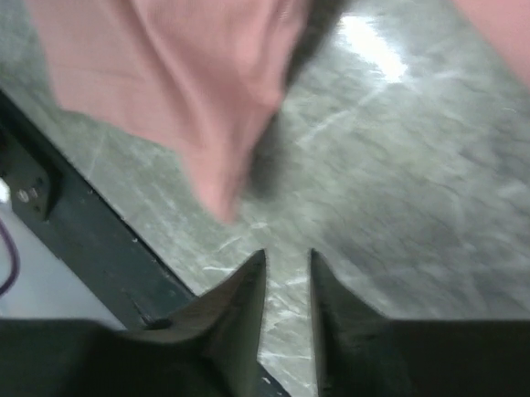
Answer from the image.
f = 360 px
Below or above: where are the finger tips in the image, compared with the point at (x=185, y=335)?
Above
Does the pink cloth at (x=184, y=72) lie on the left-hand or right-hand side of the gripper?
Left
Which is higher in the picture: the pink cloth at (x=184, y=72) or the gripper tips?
The pink cloth at (x=184, y=72)
